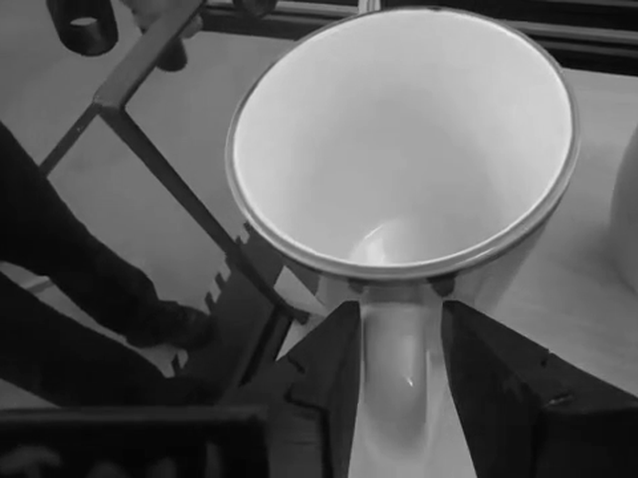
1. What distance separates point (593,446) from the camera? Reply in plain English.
0.045 metres or so.
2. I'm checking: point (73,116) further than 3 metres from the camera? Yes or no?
no
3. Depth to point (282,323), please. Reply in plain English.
Roughly 0.268 metres.
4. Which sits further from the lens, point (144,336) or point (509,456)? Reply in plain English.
It would be point (144,336).
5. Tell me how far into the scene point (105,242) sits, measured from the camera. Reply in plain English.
1.329 metres.
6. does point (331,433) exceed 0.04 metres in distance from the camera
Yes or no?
yes
